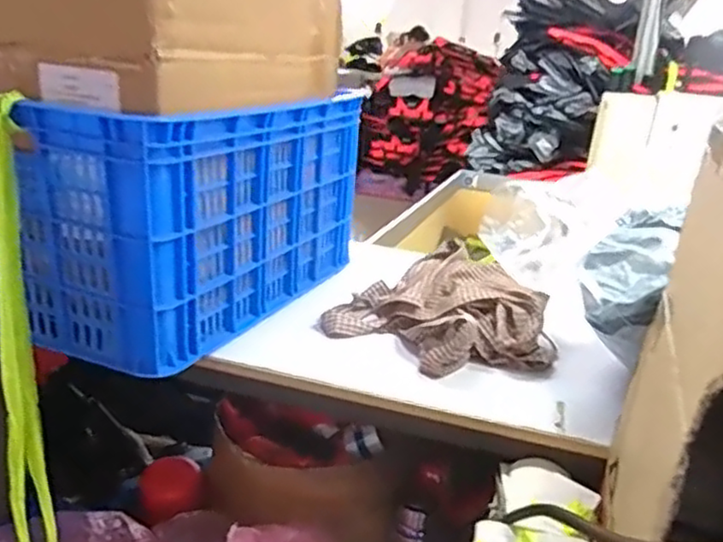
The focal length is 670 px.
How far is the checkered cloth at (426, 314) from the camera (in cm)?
103.8
